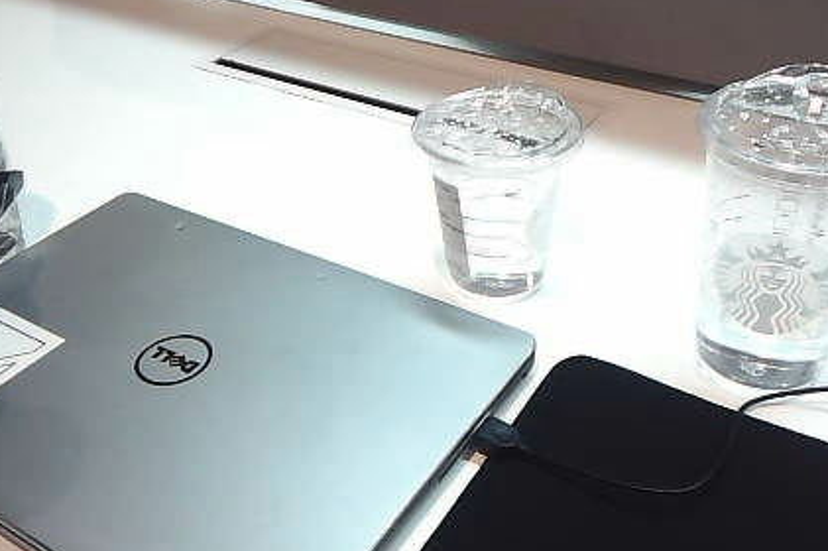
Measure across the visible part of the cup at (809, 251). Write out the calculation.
Physical size ≈ 16.1 cm
Opposite edges: (807, 383), (813, 66)
Size in pixels = √((813 − 807)² + (383 − 66)²) = 317 px
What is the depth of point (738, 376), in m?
0.471
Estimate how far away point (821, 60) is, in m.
0.674
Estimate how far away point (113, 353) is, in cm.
48.3
